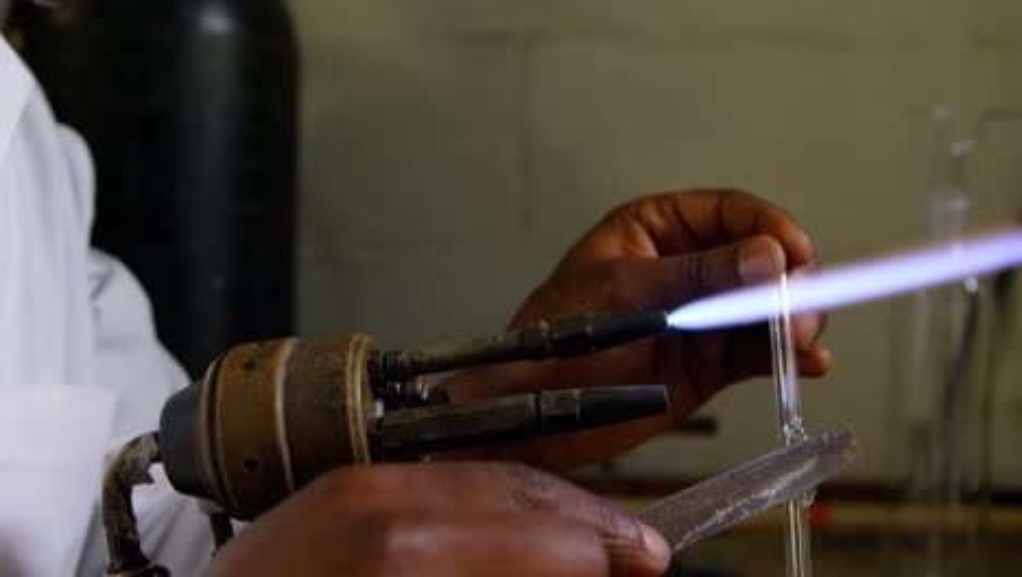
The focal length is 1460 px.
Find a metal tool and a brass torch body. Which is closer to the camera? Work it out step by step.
Metal tool: pixel (750, 488), depth ≈ 55.0 cm
Brass torch body: pixel (269, 420), depth ≈ 49.3 cm
Comparison: 49.3 < 55.0
Closer: brass torch body
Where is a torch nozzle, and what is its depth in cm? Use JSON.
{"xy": [527, 344], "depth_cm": 52.3}
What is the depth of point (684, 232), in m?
0.783
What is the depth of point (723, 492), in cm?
54.4
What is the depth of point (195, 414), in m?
0.506
